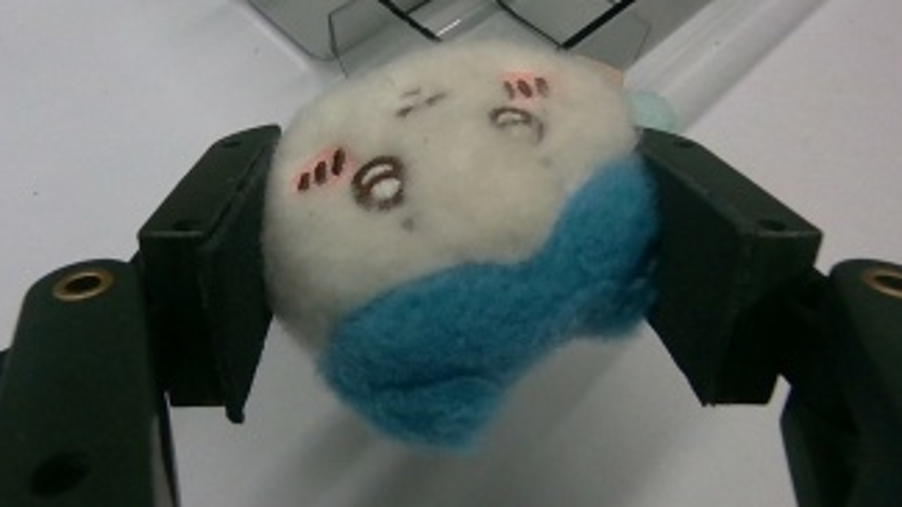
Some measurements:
For my lab report, what is the width of the small felt toy in inches?
2.2 in
the depth at the small felt toy in inches?
2.8 in
